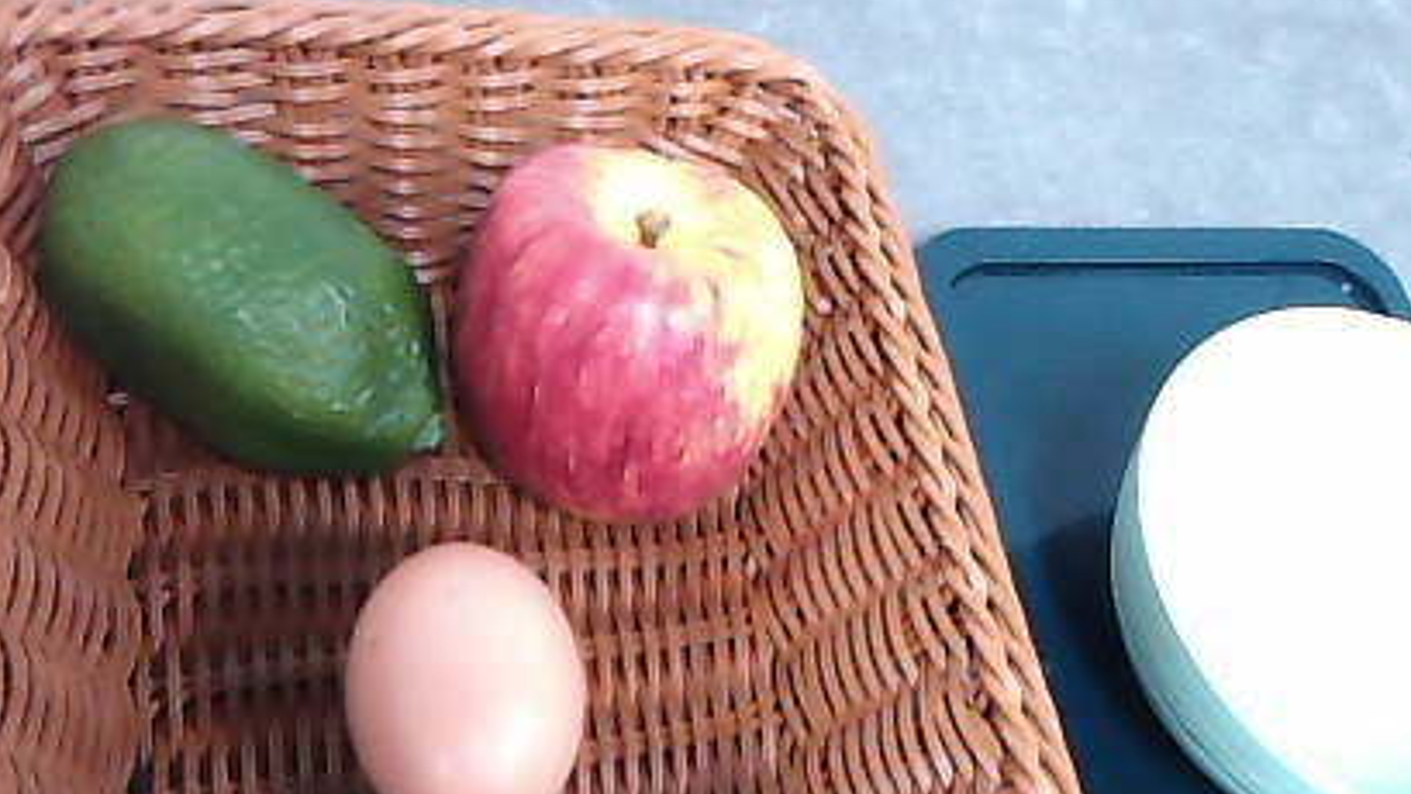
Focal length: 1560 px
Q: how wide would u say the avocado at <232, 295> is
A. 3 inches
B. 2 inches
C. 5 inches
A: B
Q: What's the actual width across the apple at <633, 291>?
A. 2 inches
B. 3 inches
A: B
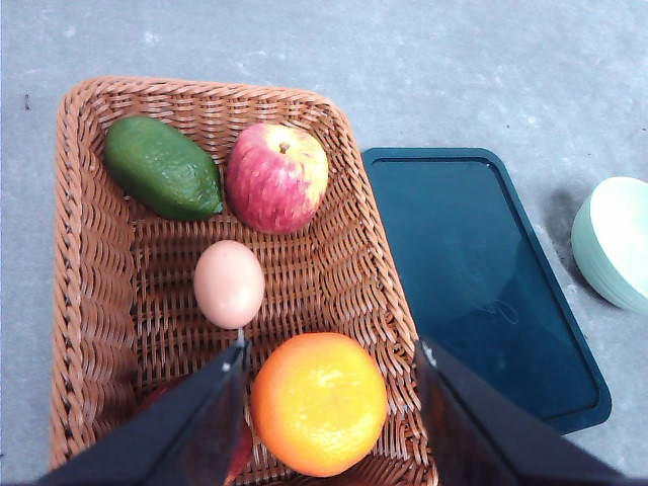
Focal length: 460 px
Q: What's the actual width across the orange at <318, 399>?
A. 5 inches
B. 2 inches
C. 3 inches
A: C
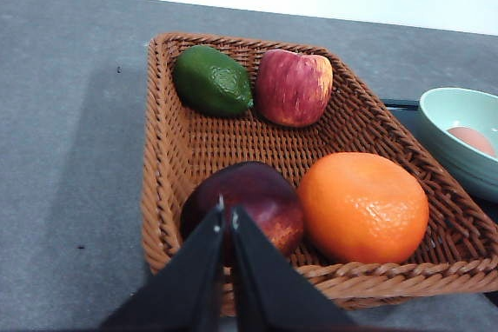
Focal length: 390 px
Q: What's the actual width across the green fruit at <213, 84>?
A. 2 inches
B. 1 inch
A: A
